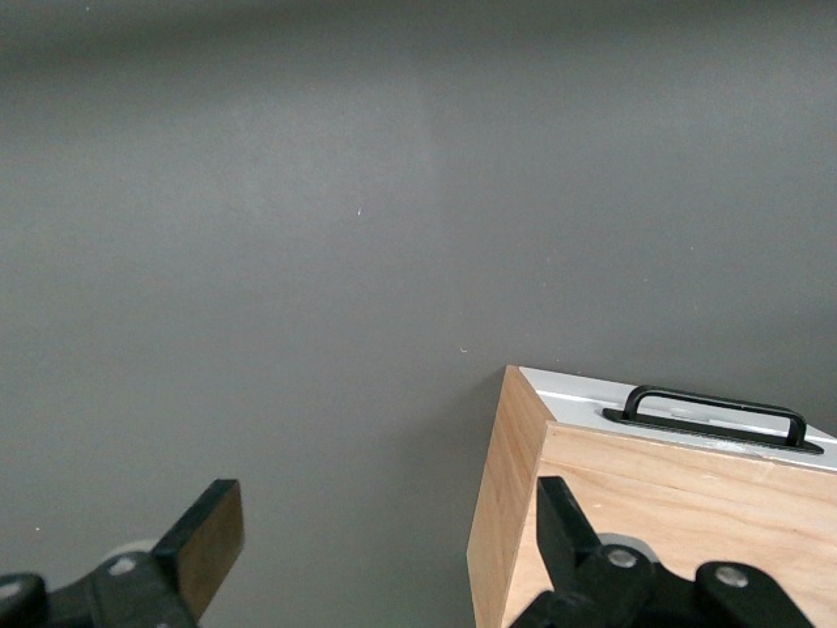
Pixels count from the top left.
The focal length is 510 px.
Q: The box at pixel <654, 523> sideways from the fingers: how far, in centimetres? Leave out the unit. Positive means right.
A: 20.3
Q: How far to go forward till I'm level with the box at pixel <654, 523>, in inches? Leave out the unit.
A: 9.7
